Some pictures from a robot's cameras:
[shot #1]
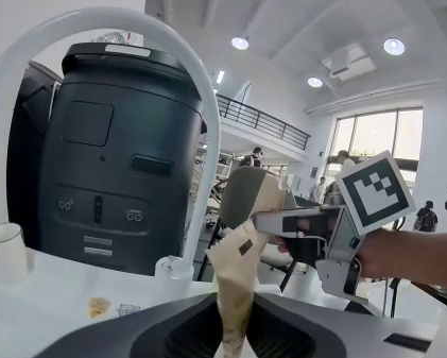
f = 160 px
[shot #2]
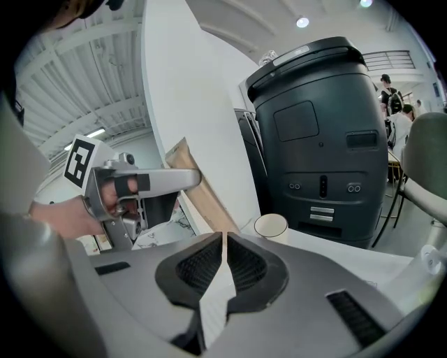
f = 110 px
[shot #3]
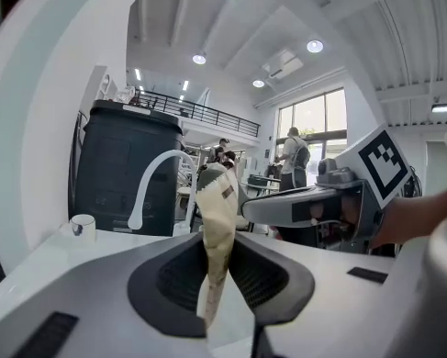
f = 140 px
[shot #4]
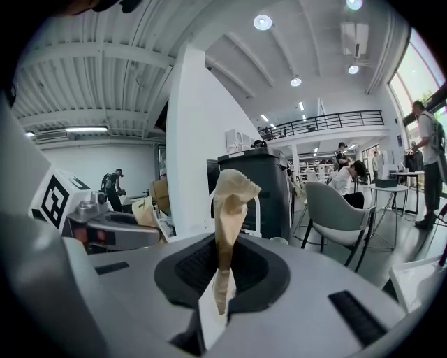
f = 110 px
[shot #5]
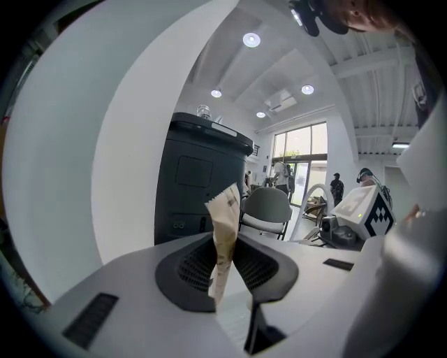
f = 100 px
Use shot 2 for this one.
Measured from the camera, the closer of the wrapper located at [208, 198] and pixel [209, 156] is the wrapper located at [208, 198].
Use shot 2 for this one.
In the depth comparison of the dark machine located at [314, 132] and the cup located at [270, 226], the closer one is the cup.
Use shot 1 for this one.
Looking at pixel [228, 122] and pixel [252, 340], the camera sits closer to pixel [252, 340].
